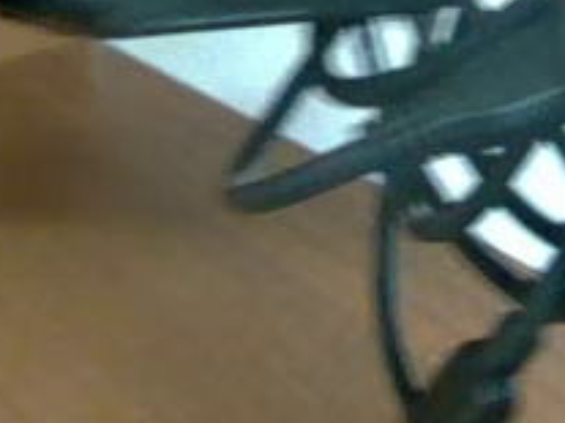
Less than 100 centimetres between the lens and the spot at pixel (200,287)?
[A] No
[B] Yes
B
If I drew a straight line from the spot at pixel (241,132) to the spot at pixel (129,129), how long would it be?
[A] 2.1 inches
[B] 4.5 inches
B
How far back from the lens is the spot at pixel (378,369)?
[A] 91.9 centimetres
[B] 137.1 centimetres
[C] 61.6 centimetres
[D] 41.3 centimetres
C
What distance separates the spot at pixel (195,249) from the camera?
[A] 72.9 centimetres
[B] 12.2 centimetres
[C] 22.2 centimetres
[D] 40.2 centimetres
A
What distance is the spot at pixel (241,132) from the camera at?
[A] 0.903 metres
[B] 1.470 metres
A
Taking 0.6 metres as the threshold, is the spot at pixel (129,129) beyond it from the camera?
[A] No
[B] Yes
B
